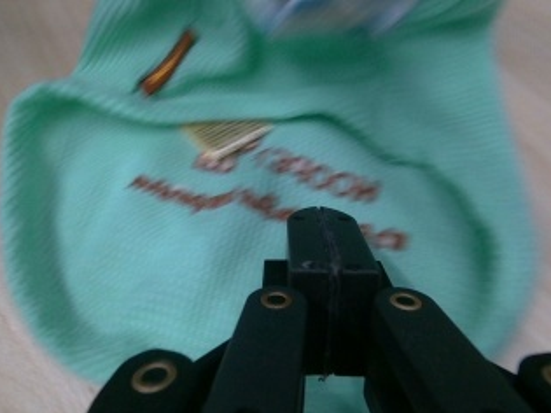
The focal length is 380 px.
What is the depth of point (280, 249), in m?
0.100
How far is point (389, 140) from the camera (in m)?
0.123
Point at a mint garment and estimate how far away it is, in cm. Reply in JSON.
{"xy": [142, 233], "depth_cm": 10.9}
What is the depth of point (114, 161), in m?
0.127
